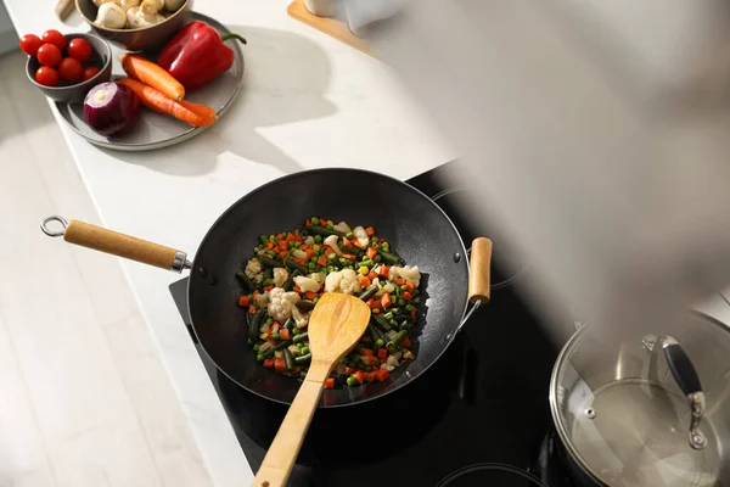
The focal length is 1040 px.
Question: What's the camera depth reading for pixel (403, 9)? Give it in feet. Answer in a sentence.
Answer: The camera sees pixel (403, 9) at a depth of 4.9 ft.

Question: the depth at the whole carrot at (170, 105)? Give it in feet. Answer in a sentence.
Answer: The image puts the whole carrot at (170, 105) at a depth of 4.8 ft.

Question: Find the depth of the gray plate at (161, 122). Give it in feet. Answer in a sentence.
Answer: From the lens, the gray plate at (161, 122) is about 4.9 ft away.

Question: I want to know how far the whole carrot at (170, 105) is from the red bell pepper at (197, 55). Give it in feet. Reply in plain English.
Answer: Straight-line distance, the whole carrot at (170, 105) to the red bell pepper at (197, 55): 0.3 ft.

Question: Please compute the straight-line distance between the gray plate at (161, 122) and the black wok at (290, 213). Give it in feet. Answer in a sentence.
Answer: In the real scene, the gray plate at (161, 122) and the black wok at (290, 213) are separated by 0.9 ft, point to point.

Question: Estimate the distance from the camera to the black wok at (290, 213). Give it in feet. Answer in a sentence.
Answer: The camera depth at the black wok at (290, 213) is 4.4 ft.

